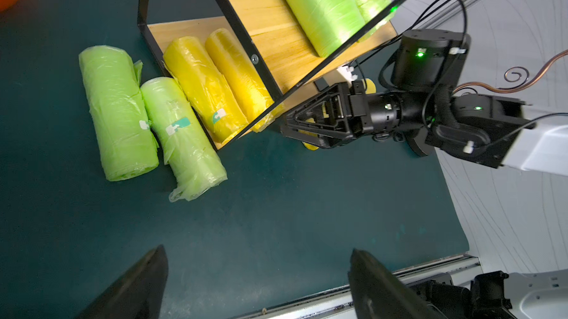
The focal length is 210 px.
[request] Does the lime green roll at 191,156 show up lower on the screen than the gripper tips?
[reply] no
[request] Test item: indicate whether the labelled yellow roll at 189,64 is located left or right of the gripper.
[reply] left
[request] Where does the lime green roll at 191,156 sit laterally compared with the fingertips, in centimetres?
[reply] 7.7 cm left
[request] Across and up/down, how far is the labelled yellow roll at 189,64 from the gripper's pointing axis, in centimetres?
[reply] 8.5 cm left and 4.9 cm up
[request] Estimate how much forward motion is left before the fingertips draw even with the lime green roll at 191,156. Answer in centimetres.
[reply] 14.7 cm
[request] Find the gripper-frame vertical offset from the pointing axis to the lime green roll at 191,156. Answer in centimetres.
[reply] 3.6 cm down
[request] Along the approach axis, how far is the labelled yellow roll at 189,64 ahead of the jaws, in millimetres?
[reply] 213 mm
